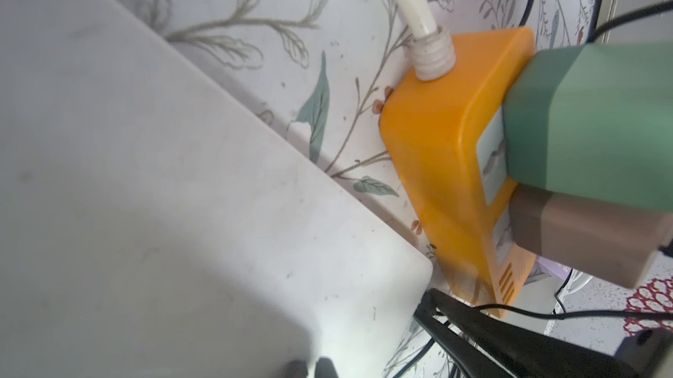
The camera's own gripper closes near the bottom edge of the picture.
remaining fingertip advance to the mint green charger in centimetres? Answer: 1.3
What planar nudge makes the fingers point straight at the mint green charger in centimetres? Answer: right: 7.8 / up: 7.7
